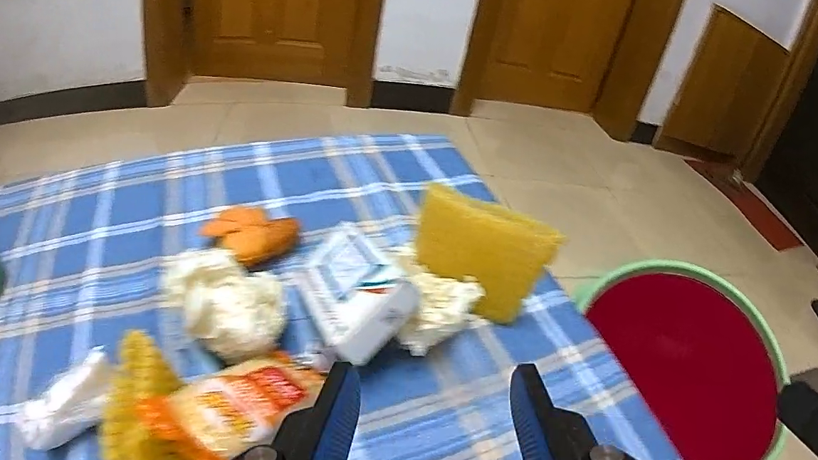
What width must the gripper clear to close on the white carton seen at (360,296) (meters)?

0.051 meters wide.

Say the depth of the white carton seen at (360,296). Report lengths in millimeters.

Approximately 208 millimeters.

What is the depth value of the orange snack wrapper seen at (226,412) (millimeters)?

I'd say 153 millimeters.

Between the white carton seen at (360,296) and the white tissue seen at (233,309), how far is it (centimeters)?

The distance is about 6.3 centimeters.

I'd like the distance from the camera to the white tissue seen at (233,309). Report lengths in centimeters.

Around 19.3 centimeters.

